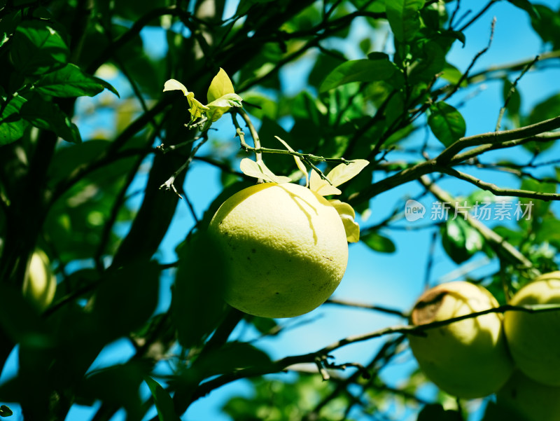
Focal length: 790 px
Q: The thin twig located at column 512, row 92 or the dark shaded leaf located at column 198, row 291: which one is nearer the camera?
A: The dark shaded leaf
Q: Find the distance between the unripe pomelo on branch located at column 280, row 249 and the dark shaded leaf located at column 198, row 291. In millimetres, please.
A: ~193 mm
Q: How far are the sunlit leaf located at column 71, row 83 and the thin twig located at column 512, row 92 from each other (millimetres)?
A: ~505 mm
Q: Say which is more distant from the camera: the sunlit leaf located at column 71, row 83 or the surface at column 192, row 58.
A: The surface at column 192, row 58
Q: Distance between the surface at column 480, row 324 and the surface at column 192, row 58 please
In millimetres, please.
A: ~568 mm
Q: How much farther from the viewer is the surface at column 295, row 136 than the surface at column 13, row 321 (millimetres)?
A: ~631 mm
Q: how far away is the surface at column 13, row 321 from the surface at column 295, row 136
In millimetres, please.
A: ~691 mm
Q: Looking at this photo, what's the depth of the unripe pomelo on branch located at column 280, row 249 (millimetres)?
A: ~782 mm
